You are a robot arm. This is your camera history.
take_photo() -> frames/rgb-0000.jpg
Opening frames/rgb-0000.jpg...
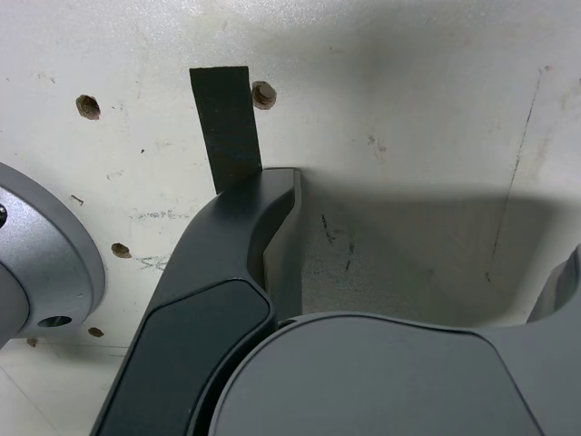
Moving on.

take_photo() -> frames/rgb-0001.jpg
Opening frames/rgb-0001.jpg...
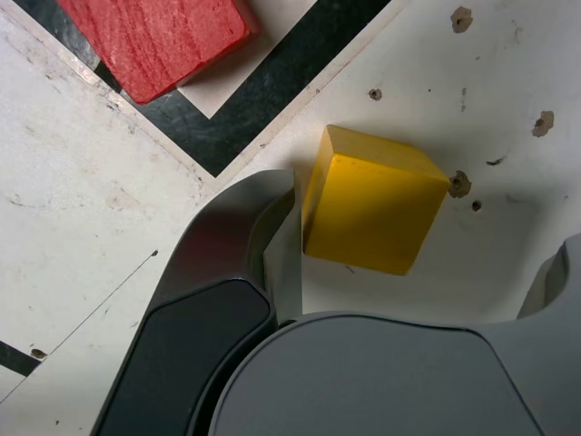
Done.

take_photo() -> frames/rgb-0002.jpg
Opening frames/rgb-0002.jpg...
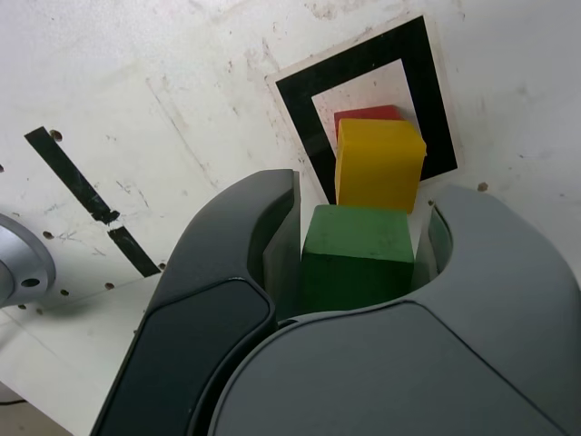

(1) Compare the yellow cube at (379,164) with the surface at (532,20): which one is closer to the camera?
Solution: The yellow cube at (379,164)
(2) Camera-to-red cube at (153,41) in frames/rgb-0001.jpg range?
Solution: 4.0 inches
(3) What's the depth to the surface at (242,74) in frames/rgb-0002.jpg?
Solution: 9.3 inches
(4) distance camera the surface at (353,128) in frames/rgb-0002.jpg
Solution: 7.8 inches
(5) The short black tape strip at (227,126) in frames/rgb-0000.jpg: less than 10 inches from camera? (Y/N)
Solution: Y
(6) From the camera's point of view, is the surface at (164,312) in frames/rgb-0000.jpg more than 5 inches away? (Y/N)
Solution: N
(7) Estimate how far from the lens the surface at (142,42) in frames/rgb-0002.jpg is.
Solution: 9.0 inches
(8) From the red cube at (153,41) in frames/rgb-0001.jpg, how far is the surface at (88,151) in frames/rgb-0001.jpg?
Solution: 3.1 inches
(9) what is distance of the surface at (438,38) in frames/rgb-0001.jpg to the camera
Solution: 5.3 inches
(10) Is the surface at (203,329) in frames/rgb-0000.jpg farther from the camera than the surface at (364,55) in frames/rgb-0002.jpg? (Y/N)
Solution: N
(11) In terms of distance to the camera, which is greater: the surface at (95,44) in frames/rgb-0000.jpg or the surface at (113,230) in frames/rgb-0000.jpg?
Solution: The surface at (113,230) in frames/rgb-0000.jpg
